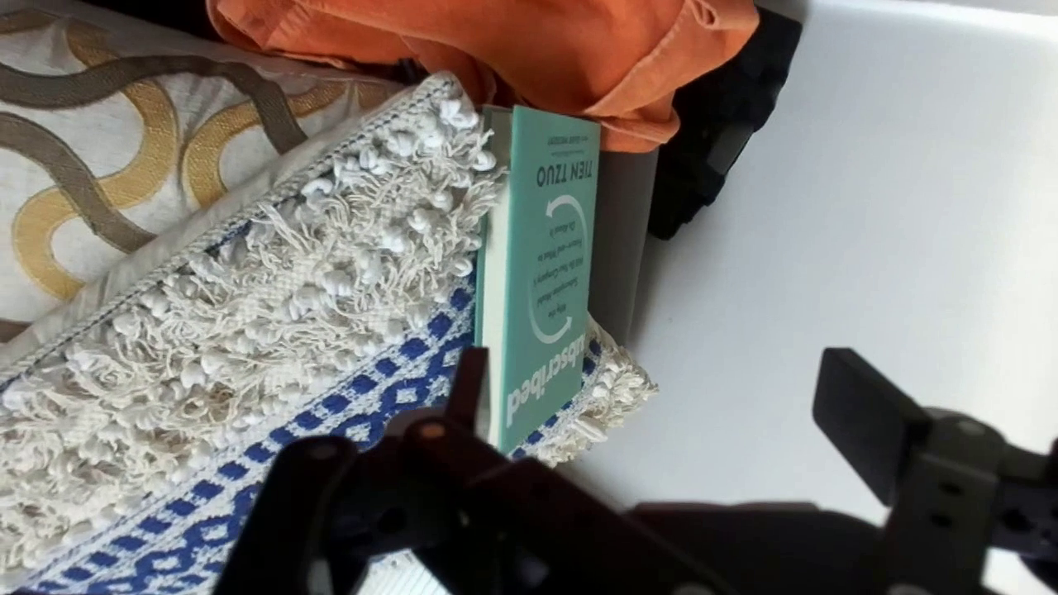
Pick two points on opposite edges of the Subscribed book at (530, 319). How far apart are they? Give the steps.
Real size ≈ 23.8 cm
Endpoints: (523, 442), (543, 111)
Apparent size = sqrt((543 - 523)^2 + (442 - 111)^2) = 332 px
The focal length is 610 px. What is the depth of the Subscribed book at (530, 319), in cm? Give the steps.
Depth = focal length * real size / apparent size = 610 * 23.8 / 332 = 43.7 cm
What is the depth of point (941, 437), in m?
0.112
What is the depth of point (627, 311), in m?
0.705
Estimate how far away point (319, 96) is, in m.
0.411
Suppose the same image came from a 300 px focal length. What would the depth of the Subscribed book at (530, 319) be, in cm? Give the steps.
Depth = focal length * real size / apparent size = 300 * 23.8 / 332 = 21.5 cm
